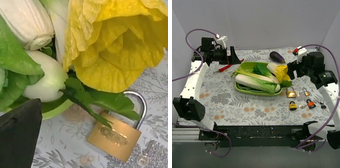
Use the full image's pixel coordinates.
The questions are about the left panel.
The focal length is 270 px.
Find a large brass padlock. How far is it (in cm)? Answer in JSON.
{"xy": [114, 135], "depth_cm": 39.2}
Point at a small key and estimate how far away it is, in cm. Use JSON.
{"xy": [141, 160], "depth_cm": 40.6}
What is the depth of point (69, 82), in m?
0.31
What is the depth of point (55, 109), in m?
0.33
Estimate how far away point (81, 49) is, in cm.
23.5
